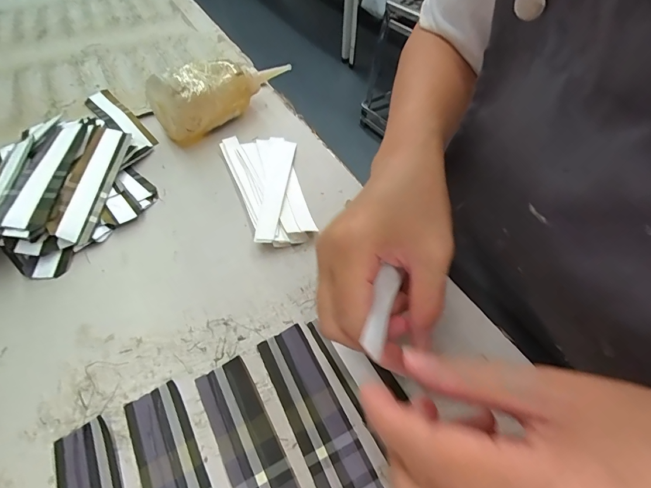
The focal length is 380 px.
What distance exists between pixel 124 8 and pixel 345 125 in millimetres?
1518

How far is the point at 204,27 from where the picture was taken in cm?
59.3

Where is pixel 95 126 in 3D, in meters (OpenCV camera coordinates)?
(-0.231, -0.118, 0.377)

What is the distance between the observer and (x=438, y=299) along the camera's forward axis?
20.4 cm

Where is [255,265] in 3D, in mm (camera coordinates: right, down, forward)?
(-55, 17, 297)

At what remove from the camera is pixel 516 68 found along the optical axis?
203 millimetres

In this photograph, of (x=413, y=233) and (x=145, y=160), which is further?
(x=145, y=160)

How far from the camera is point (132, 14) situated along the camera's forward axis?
625mm

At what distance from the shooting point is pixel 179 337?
258 mm

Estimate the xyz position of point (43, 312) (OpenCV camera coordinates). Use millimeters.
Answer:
(-202, 49, 269)

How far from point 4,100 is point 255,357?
0.462 m

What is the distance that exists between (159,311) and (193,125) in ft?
0.652

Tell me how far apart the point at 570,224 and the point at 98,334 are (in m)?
0.293

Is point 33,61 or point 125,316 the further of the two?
point 33,61

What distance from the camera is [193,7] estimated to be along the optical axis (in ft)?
2.123

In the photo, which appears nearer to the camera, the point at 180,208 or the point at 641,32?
the point at 641,32

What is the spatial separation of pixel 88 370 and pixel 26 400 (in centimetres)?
3.5

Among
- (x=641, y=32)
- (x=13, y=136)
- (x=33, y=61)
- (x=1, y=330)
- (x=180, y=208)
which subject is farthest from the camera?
(x=33, y=61)

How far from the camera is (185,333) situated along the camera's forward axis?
25.9 centimetres

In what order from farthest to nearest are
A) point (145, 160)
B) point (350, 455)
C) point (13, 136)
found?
1. point (13, 136)
2. point (145, 160)
3. point (350, 455)

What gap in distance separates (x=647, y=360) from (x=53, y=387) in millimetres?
321

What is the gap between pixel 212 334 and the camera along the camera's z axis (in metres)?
0.259

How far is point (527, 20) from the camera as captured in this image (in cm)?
18.9
